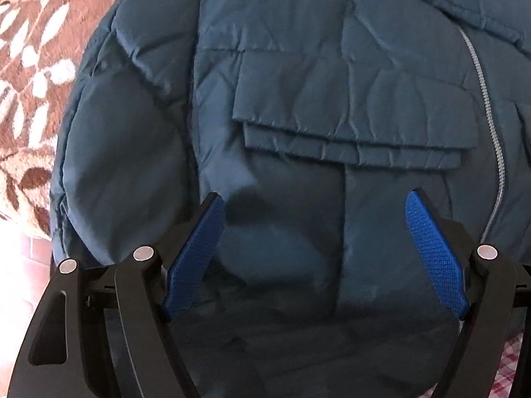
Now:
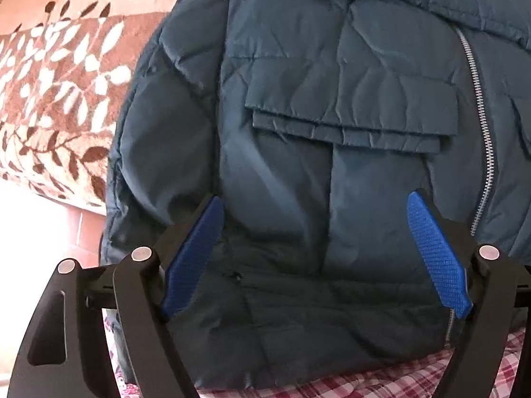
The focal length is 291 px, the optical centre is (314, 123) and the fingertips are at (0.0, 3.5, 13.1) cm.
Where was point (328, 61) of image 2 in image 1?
[333, 58]
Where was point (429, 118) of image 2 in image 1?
[450, 130]
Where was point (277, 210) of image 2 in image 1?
[280, 253]
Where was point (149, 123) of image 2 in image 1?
[99, 142]
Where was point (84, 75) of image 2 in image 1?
[21, 73]
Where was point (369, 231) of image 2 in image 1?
[387, 265]
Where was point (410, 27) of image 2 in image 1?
[418, 21]
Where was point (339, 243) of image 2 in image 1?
[354, 280]
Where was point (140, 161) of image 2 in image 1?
[91, 199]
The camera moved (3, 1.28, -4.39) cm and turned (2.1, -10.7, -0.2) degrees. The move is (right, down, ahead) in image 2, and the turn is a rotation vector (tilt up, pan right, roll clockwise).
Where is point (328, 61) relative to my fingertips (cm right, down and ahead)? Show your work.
In image 1: (333, 58)
Lens distortion: small
Without the rotation = (333, 58) rotated by (-2.1, 10.7, 0.2) degrees = (389, 68)
Disparity in x = 389 - 328 = 61 px
Pixels from centre = 389 - 314 = 75 px
Depth = (focal length * move right - pixels from centre * move ahead) / disparity = (291 * 3 - 75 * (-4.39)) / 61 = (873 - (-329.25)) / 61 = 1202.25 / 61 = 19.7 cm
Right of the camera = (x - centre x) * depth / focal length = (328 - 314) * 19.7 / 291 = 0.9 cm
Down from the camera = (y - centre y) * depth / focal length = (61 - 123) * 19.7 / 291 = -4.2 cm
Offset = (right, down, depth) - fingertips = (0.9, -4.2, 19.7) - (0.0, 3.5, 13.1) = (0.9, -7.7, 6.6) cm
Is that point where the fingertips would close? no
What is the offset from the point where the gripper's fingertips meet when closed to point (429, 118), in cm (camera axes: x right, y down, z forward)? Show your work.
In image 1: (450, 130)
Lens distortion: noticeable, but triangulation still works here
Without the rotation = (450, 130) rotated by (-2.1, 10.7, 0.2) degrees = (524, 143)
Disparity in x = 524 - 429 = 95 px
Pixels from centre = 524 - 314 = 210 px
Depth = (focal length * move right - pixels from centre * move ahead) / disparity = (291 * 3 - 210 * (-4.39)) / 95 = (873 - (-921.9)) / 95 = 1794.9 / 95 = 18.9 cm
Right of the camera ~ 7.9 cm
Down from the camera ~ -0.3 cm
Offset = (right, down, depth) - fingertips = (7.9, -0.3, 18.9) - (0.0, 3.5, 13.1) = (7.9, -3.8, 5.8) cm
Is that point where the fingertips would close? no
